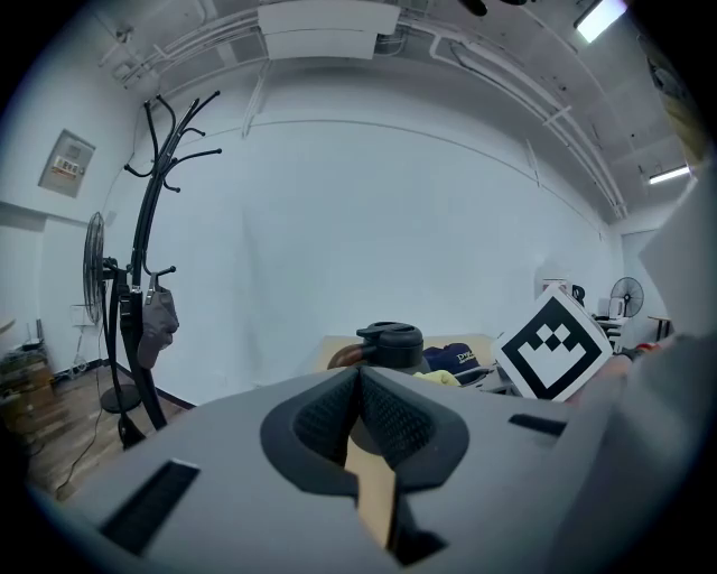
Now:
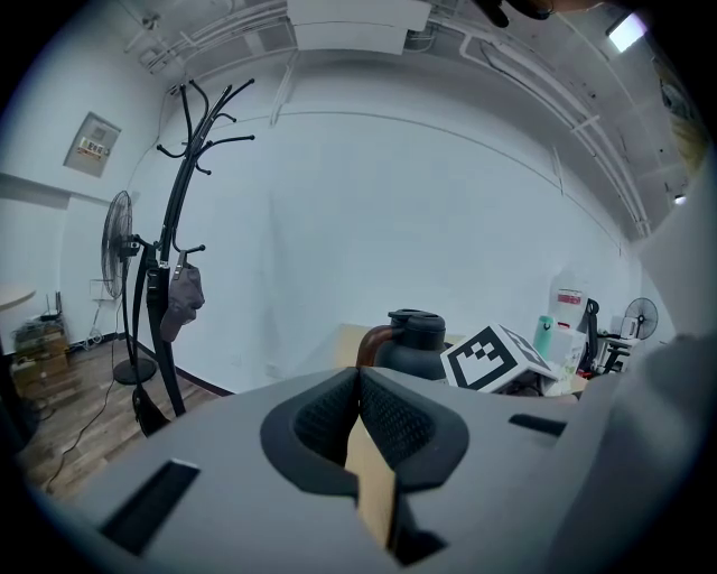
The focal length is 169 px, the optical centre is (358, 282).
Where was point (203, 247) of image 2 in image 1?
[173, 268]
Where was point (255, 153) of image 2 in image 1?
[228, 166]
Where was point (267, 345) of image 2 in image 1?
[250, 364]
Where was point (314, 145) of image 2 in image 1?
[286, 155]
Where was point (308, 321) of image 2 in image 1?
[290, 336]
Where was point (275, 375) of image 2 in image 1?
hidden
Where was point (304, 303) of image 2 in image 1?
[284, 317]
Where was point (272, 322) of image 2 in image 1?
[254, 339]
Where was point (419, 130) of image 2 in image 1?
[391, 134]
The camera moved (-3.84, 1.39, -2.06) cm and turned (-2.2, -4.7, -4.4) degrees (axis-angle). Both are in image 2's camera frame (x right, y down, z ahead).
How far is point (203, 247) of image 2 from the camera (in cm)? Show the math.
Same point in image 1: (173, 268)
Lens distortion: too large to triangulate
Depth by eye ~ 47.1 cm
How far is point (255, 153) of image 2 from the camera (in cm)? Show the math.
Same point in image 1: (228, 166)
Lens distortion: too large to triangulate
Depth by eye ~ 96.0 cm
